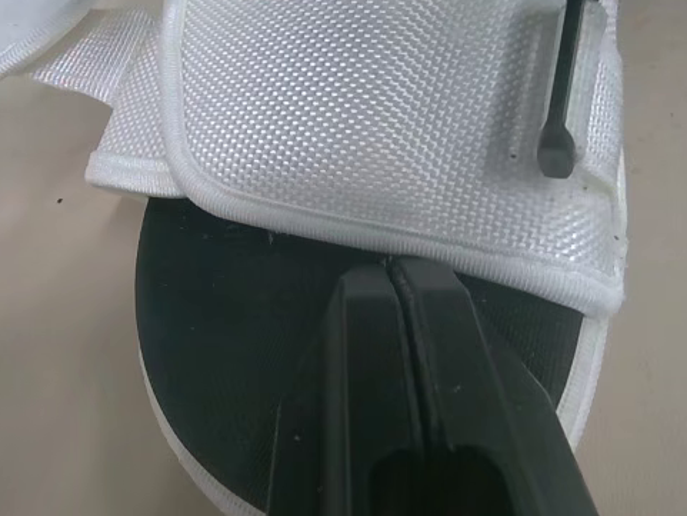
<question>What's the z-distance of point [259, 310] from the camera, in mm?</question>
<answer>104 mm</answer>
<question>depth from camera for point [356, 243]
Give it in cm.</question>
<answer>9.7 cm</answer>
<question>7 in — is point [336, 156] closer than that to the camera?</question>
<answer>yes</answer>
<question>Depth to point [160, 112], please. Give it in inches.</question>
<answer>4.7 in</answer>
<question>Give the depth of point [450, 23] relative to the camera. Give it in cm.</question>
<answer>9.9 cm</answer>
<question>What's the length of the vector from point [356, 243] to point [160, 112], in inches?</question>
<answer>2.2 in</answer>
